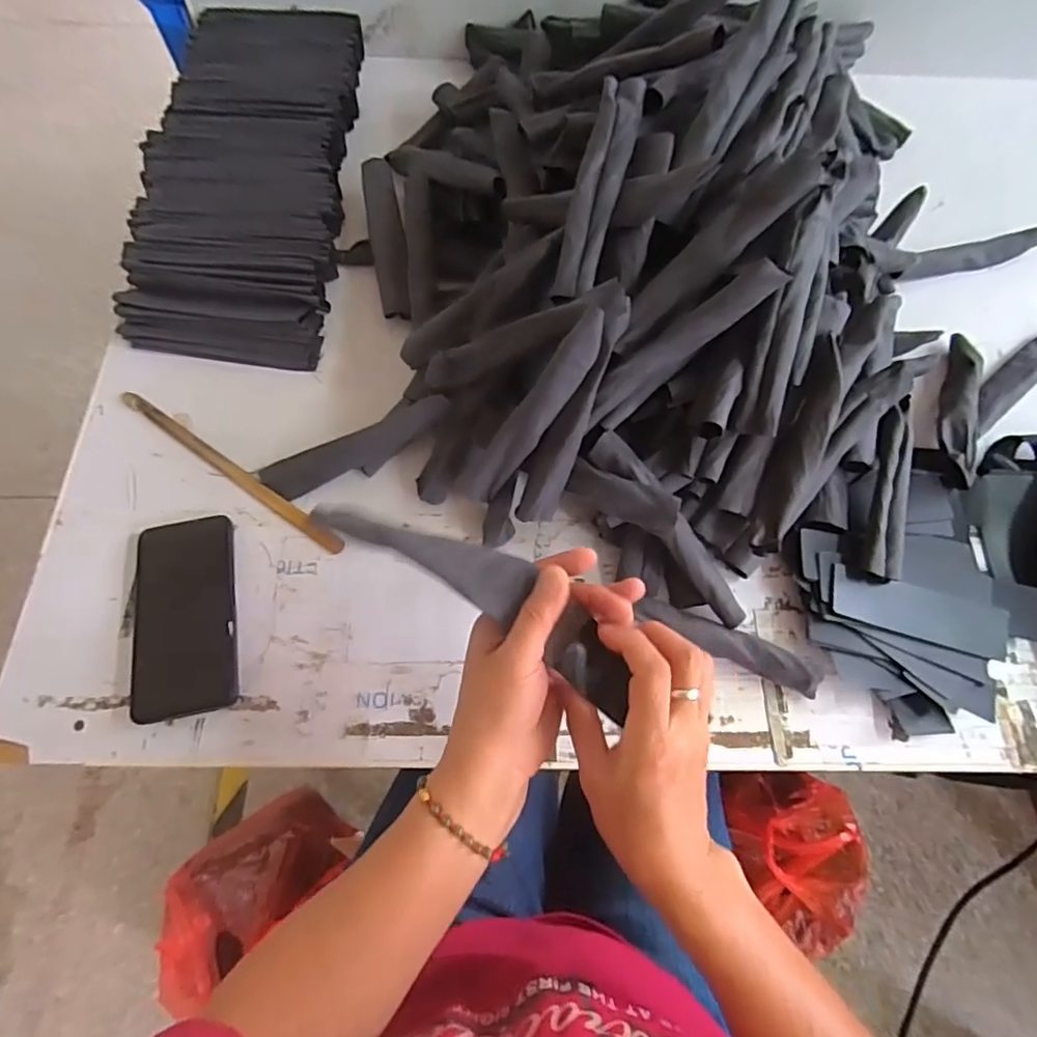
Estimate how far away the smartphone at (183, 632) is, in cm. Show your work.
Edge pixels: (179, 522), (184, 717)
Actual size across the view ≈ 16.0 cm
Size in the image = sqrt((184 - 179)^2 + (717 - 522)^2) = 195 px
Focal length ≈ 600 px
Distance from the camera = focal length * actual size / size in the image = 600 * 16.0 / 195 = 49.2 cm
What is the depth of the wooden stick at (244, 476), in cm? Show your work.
Edge pixels: (124, 393), (341, 552)
Actual size across the view ≈ 25.0 cm
Size in the image = sqrt((341 - 124)^2 + (552 - 393)^2) = 269 px
Distance from the camera = focal length * actual size / size in the image = 600 * 25.0 / 269 = 55.8 cm
